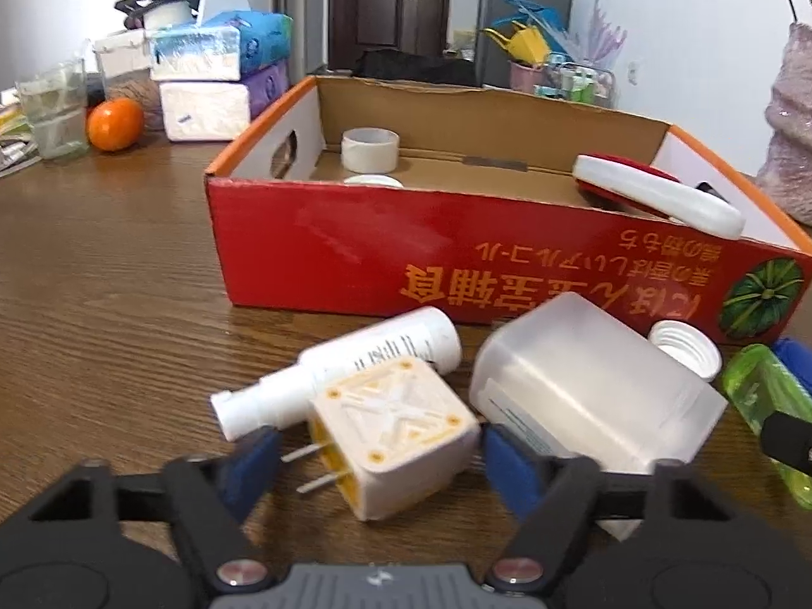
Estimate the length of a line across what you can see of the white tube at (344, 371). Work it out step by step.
Real span ≈ 9.6 cm
Edges: (216, 415), (456, 333)
Apparent span = sqrt((456 - 216)^2 + (415 - 333)^2) = 254 px
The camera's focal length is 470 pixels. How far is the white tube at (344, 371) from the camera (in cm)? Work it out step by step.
Distance = focal length * real span / apparent span = 470 * 9.6 / 254 = 17.8 cm
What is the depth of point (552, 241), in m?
0.190
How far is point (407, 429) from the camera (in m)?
0.133
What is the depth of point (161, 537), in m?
0.133
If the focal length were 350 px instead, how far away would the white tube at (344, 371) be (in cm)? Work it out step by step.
Distance = focal length * real span / apparent span = 350 * 9.6 / 254 = 13.2 cm
